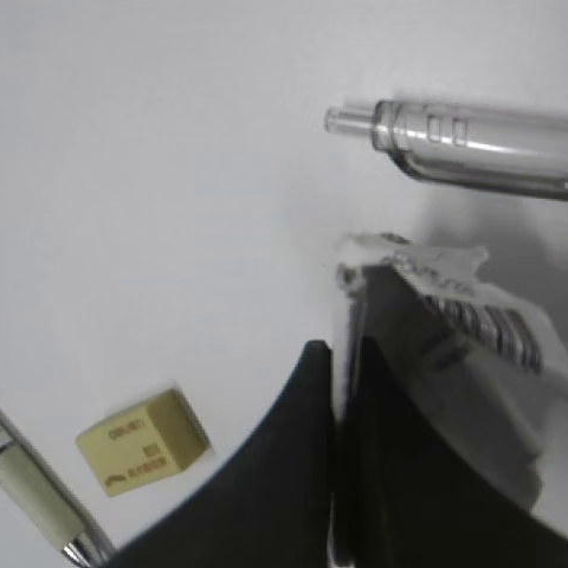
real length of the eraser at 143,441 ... 1.3 inches.
